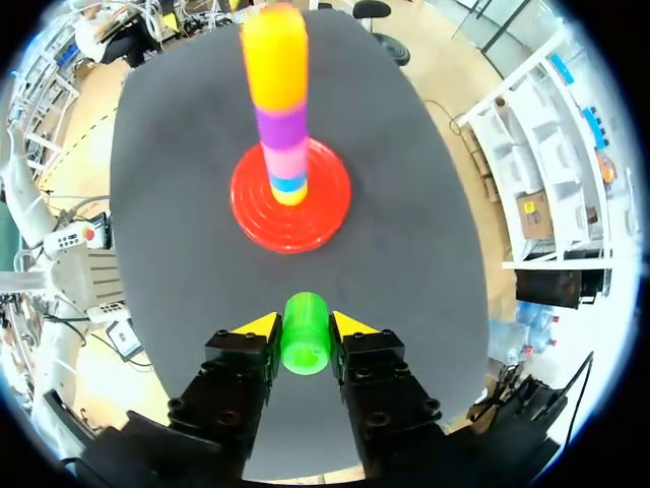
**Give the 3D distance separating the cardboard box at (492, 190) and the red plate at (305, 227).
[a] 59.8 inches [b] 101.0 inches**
[a] 59.8 inches

